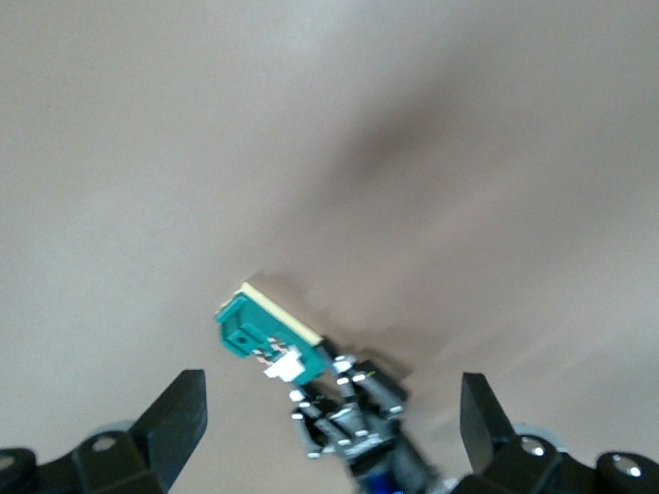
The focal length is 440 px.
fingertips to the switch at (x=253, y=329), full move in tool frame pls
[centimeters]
Using the gripper's own axes, the move from the fingertips to the switch at (x=253, y=329) is 9.4 cm left, 7.0 cm down and 24.6 cm forward.
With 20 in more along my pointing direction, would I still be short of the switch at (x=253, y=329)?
nope
